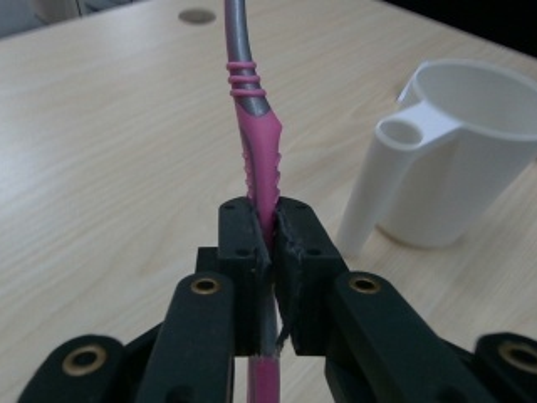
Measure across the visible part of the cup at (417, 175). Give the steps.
Actual span ≈ 14.2 cm
Edges: (346, 252), (514, 73)
Span in pixels = √((514 - 346)² + (252 - 73)²) = 245 px
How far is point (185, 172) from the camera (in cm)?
27.8
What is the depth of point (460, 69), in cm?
21.7
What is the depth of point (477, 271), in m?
0.234
